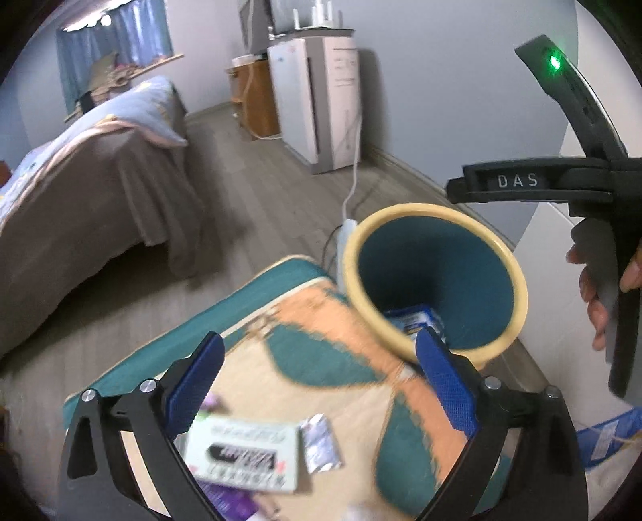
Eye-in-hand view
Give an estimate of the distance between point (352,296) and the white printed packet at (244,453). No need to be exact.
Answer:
196 mm
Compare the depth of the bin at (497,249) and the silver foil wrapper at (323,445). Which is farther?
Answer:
the bin
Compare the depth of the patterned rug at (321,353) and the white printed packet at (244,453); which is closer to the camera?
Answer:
the white printed packet
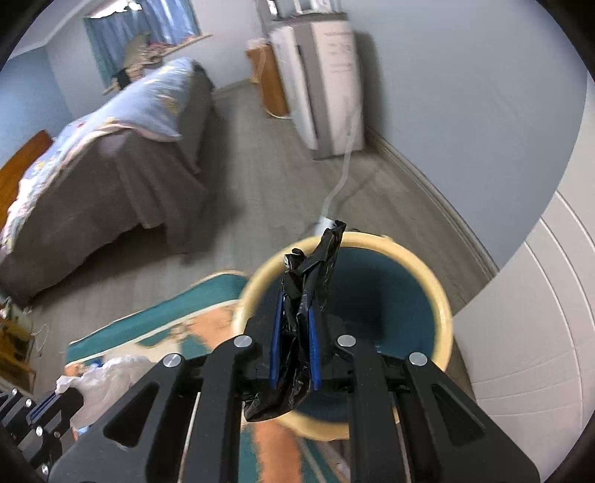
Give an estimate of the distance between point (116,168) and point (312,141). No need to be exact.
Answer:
714 mm
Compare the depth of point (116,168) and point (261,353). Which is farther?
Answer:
point (116,168)
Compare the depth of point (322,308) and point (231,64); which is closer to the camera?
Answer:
point (322,308)
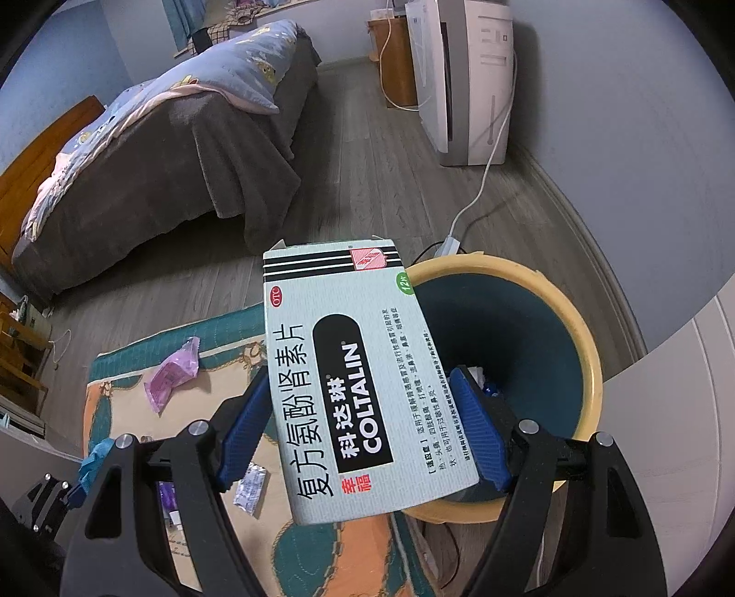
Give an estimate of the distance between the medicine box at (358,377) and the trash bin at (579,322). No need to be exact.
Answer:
252 mm
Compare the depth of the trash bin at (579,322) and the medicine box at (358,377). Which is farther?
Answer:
the trash bin
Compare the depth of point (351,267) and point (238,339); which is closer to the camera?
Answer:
point (351,267)
